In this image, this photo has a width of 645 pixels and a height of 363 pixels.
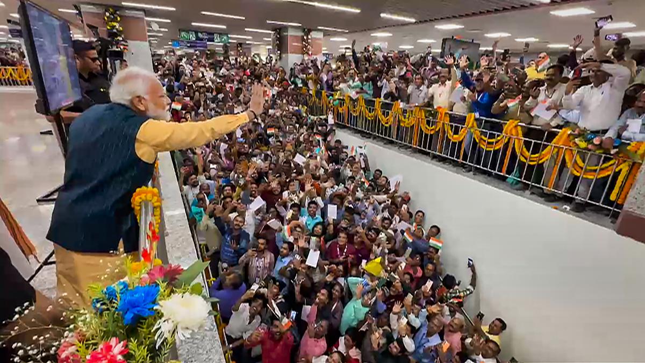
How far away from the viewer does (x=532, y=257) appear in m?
4.07

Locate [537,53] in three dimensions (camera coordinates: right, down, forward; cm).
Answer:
(1036, -616, 1731)

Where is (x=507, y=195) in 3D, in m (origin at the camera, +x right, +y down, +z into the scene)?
(2.27, 0.17, 4.40)

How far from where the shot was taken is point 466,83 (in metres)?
5.48

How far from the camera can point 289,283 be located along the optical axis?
3482 mm

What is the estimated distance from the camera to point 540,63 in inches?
191

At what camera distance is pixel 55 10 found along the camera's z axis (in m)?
11.4

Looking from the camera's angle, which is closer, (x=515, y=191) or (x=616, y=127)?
(x=616, y=127)

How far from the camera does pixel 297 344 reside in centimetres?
316

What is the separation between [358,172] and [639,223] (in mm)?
4433

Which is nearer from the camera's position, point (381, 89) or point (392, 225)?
point (392, 225)

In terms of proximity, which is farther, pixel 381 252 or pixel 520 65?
pixel 520 65

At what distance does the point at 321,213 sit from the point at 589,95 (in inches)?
125

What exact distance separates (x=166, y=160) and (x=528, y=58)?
1923 cm

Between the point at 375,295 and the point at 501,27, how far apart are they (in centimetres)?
1015

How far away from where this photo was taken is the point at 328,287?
3582 millimetres

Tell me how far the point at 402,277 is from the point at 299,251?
1164 millimetres

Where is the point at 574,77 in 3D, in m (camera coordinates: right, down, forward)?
(2.79, -1.15, 3.97)

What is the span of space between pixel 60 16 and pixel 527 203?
483 cm

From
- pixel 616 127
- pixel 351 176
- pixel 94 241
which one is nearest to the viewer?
pixel 94 241

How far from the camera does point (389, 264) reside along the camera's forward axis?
3.99 meters

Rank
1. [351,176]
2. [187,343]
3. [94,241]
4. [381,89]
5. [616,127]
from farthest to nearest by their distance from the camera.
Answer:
[381,89]
[351,176]
[616,127]
[94,241]
[187,343]

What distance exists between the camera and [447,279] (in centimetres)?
484
